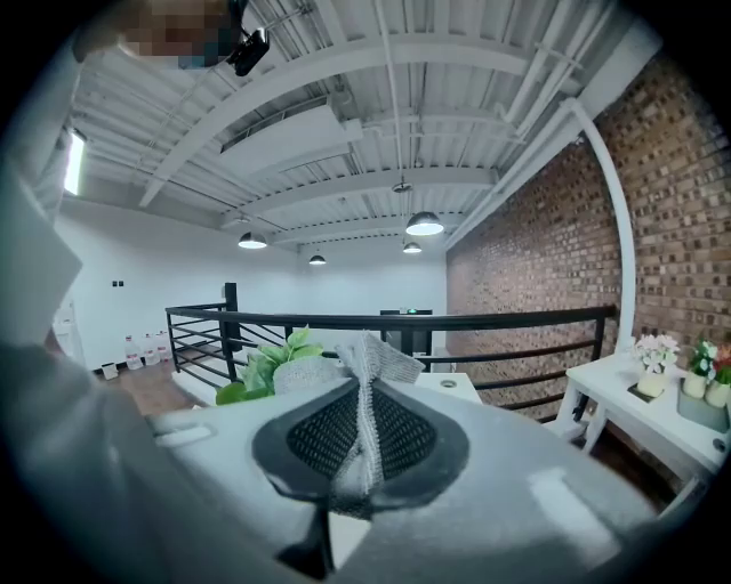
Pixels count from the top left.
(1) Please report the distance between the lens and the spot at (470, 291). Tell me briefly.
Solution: I'd say 3.5 m.
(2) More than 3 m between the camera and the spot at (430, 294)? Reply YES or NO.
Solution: YES
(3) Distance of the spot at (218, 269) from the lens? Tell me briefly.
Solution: It's roughly 3.1 m from the lens.
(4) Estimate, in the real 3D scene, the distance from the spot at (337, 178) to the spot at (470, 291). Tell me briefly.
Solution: ~3.5 m
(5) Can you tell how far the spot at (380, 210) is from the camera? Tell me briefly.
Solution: That's 3.9 m.
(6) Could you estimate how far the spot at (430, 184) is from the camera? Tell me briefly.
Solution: 2.2 m from the camera.
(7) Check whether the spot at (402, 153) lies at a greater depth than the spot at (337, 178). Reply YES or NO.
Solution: NO
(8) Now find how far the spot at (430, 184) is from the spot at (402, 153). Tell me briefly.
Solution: Approximately 0.6 m.
